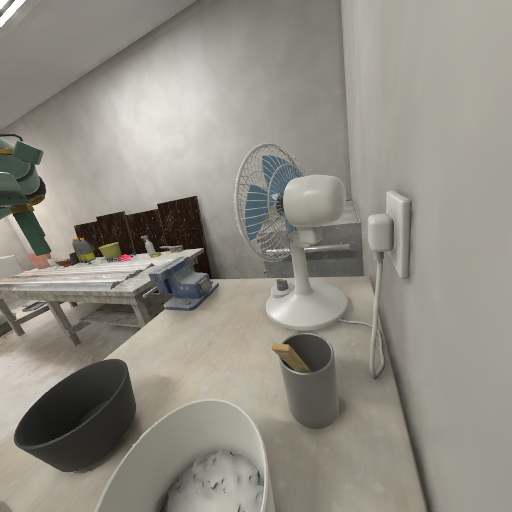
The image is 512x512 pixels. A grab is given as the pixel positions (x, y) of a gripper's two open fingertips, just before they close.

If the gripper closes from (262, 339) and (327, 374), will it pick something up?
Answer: No

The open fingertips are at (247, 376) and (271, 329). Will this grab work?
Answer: No

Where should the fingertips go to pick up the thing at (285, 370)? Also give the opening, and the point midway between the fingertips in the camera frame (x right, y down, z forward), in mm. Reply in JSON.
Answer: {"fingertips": [[284, 391], [308, 325]], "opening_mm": 88, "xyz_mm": [43, 100, 220]}

